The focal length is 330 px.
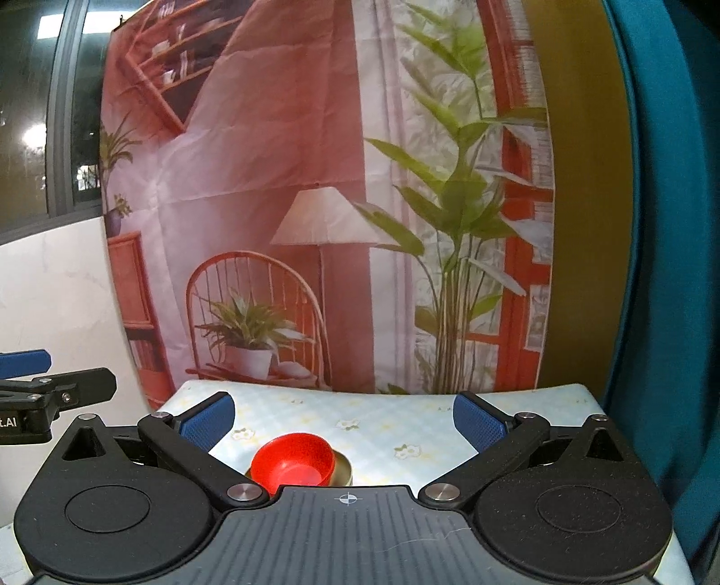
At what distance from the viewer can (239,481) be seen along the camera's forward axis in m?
0.059

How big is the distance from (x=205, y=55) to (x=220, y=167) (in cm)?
33.7

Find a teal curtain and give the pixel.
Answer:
[666, 270]

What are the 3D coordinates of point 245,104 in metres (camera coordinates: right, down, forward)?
(-0.234, -0.494, 0.658)

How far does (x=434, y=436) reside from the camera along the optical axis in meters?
0.572

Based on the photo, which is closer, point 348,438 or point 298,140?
point 348,438

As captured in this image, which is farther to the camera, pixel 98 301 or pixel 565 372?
pixel 98 301

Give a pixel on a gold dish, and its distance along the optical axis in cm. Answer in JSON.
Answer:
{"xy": [343, 469], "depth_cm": 43.2}

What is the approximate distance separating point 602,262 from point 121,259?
134.7 cm

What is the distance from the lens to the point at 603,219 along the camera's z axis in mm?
576

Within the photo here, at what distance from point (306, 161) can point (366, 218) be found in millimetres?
185

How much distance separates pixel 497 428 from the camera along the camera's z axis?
93mm

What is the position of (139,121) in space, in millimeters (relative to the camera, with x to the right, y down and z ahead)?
(-605, -566, 733)

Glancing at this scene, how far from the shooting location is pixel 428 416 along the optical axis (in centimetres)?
63.3

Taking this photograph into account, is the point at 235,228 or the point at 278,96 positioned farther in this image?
the point at 235,228

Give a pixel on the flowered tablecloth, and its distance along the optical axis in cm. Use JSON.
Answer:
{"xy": [383, 428], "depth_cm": 61.7}

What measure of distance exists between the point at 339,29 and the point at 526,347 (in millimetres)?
836

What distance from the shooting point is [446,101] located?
0.562 meters

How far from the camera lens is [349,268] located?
0.733 m

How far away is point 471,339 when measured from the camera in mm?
709
